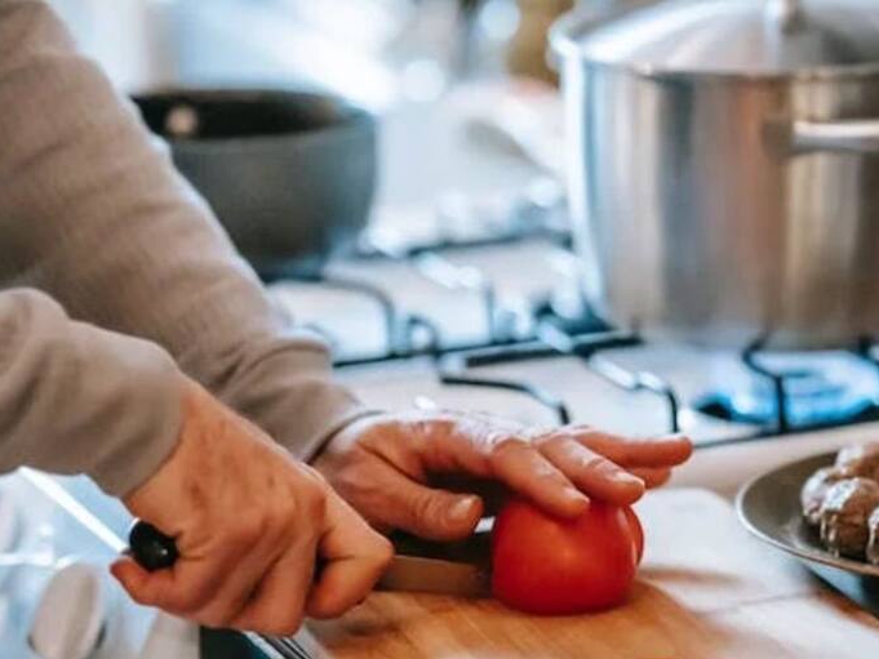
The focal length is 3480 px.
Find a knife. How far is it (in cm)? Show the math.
Location: (398, 577)
Edges: (129, 546), (485, 569)
Span in pixels = √((485 − 129)² + (569 − 546)²) = 357 px
Physical span ≈ 18.7 cm
Distance from the camera = focal length × physical span ÷ span in pixels = 3480 × 18.7 ÷ 357 = 182.3 cm
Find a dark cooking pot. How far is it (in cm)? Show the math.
Location: (274, 169)
Edges: (145, 94), (364, 223)
Span in pixels = √((364 − 145)² + (223 − 94)²) = 254 px
Physical span ≈ 16.9 cm
Distance from the camera = focal length × physical span ÷ span in pixels = 3480 × 16.9 ÷ 254 = 231.5 cm
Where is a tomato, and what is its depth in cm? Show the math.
Location: (563, 559)
Edges: (492, 561), (642, 551)
Span in pixels = √((642 − 492)² + (561 − 551)²) = 150 px
Physical span ≈ 7.8 cm
Distance from the camera = focal length × physical span ÷ span in pixels = 3480 × 7.8 ÷ 150 = 181.0 cm
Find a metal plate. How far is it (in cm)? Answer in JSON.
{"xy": [789, 524], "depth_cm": 186.4}
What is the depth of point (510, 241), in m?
2.543
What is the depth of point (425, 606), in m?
1.811
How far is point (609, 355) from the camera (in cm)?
225.3
